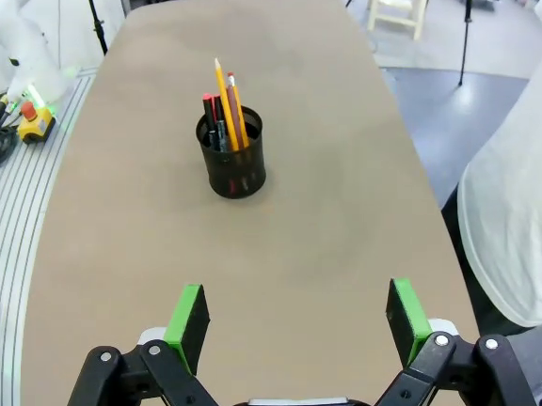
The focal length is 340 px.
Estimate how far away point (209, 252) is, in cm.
41.9
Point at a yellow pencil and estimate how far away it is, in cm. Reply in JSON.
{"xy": [236, 146], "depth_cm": 42.7}
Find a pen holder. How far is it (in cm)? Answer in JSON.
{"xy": [236, 172], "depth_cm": 42.1}
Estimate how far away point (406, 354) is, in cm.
10.7
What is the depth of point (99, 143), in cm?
52.1
